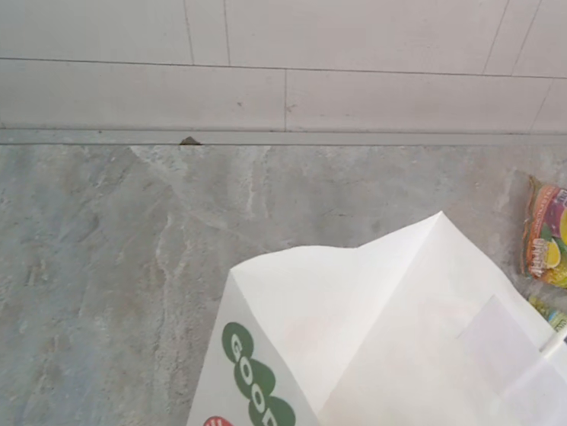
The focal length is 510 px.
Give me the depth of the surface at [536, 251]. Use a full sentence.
The photo places the surface at [536, 251] at a depth of 0.497 meters.
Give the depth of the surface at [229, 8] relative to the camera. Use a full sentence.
From the lens, the surface at [229, 8] is about 0.524 meters away.
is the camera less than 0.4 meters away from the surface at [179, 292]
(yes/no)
No
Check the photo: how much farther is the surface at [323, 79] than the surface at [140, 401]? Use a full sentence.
Compared with the surface at [140, 401], the surface at [323, 79] is farther from the lens by 0.131 meters.
